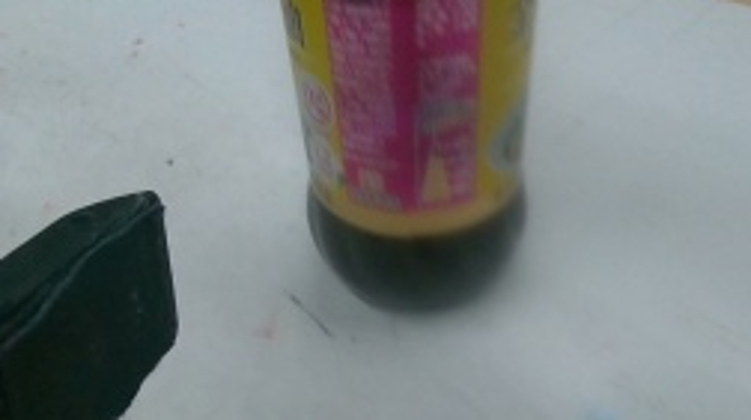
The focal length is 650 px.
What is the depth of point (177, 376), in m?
0.176
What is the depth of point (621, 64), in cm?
30.1
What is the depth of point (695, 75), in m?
0.293
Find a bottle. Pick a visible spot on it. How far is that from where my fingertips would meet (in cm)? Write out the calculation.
Where the fingertips would meet: pixel (485, 231), depth ≈ 11.2 cm
Bottle: pixel (424, 90), depth ≈ 14.1 cm
Forward = object depth − fingertip depth = 14.1 − 11.2 = 2.9 cm
Right of the fingertips ≈ -1.1 cm
Down from the fingertips ≈ -2.9 cm
Distance = √(forward² + right² + down²) = √(2.9² + (-1.1)² + (-2.9)²) = 4.2 cm
